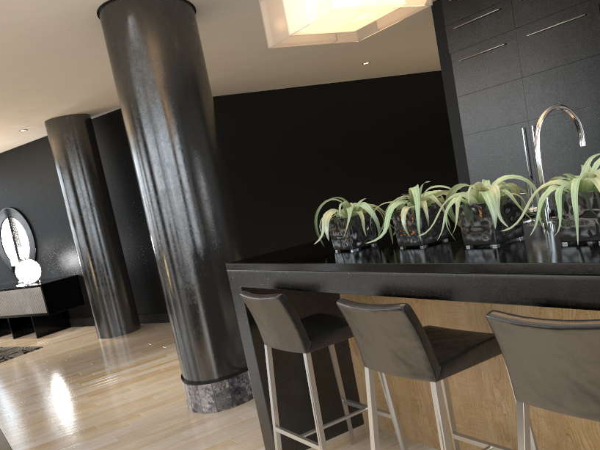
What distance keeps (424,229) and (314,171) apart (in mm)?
7013

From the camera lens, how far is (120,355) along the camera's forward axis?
6751mm

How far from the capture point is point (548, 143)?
17.2 ft

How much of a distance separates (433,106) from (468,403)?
8.39m

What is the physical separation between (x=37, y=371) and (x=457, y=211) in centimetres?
590

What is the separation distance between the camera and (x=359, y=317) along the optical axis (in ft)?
7.34

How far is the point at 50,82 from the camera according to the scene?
599 cm

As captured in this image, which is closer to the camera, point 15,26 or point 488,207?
point 488,207

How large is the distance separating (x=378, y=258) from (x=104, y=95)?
5.46 metres

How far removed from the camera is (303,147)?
9.35 meters

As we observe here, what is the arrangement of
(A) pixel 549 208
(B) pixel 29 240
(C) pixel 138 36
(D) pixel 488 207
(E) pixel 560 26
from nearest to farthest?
(D) pixel 488 207 → (A) pixel 549 208 → (C) pixel 138 36 → (E) pixel 560 26 → (B) pixel 29 240

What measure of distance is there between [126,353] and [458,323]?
4.83 m

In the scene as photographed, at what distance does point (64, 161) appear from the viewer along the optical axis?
25.6ft

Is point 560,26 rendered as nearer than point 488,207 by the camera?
No

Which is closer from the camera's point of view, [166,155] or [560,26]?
[166,155]

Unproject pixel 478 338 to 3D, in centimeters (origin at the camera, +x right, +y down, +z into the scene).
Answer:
(63, 40, 226)

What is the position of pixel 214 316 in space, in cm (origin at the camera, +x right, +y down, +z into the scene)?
(-57, 61, 430)

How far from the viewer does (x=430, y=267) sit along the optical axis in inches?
80.9

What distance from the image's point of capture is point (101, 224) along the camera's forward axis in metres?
7.90

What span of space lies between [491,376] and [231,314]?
2109 mm

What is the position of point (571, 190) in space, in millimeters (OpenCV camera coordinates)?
(742, -92, 1812)

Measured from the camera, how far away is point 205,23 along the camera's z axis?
16.8 ft

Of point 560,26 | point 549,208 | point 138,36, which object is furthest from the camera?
point 560,26
